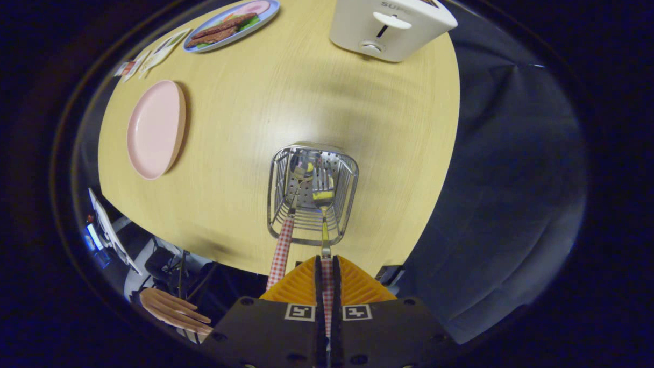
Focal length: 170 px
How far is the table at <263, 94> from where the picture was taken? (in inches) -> 8.3 in.
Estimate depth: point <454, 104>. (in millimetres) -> 222 mm.
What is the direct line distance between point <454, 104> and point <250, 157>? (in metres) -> 0.376 m.
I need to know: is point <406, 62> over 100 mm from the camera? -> Yes.
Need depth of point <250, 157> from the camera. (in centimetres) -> 23.9 cm.
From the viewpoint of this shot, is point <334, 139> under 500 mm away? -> Yes.
